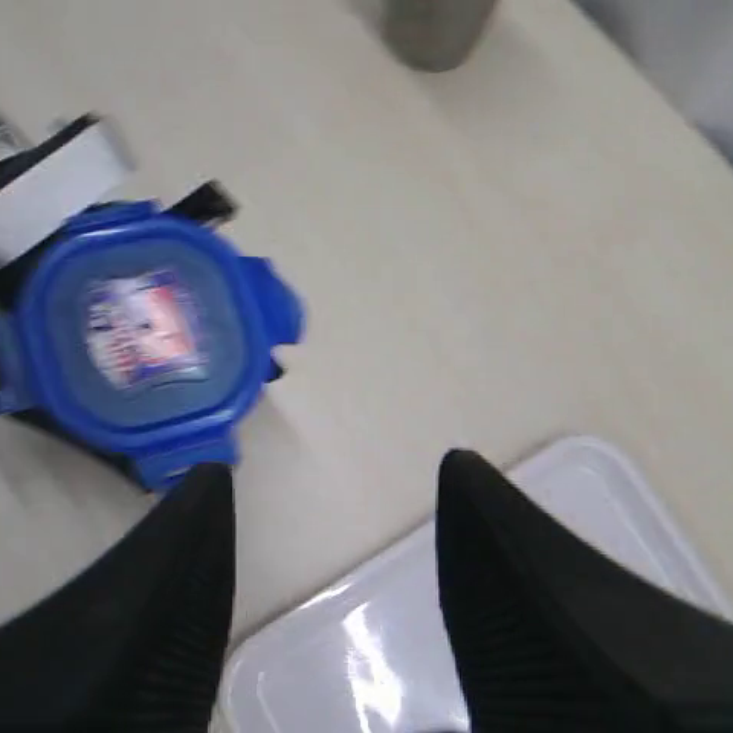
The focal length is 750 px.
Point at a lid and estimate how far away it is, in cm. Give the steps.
Pixel: (145, 339)
Endpoints: (117, 208), (167, 447)
Size in pixels = sqrt((167 - 117)**2 + (447 - 208)**2) = 244 px
True size ~ 9.5 cm
Depth = focal length * true size / size in pixels = 750 * 9.5 / 244 = 29.2 cm
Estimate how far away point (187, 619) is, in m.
0.086
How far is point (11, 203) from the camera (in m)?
0.284
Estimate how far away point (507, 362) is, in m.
0.478
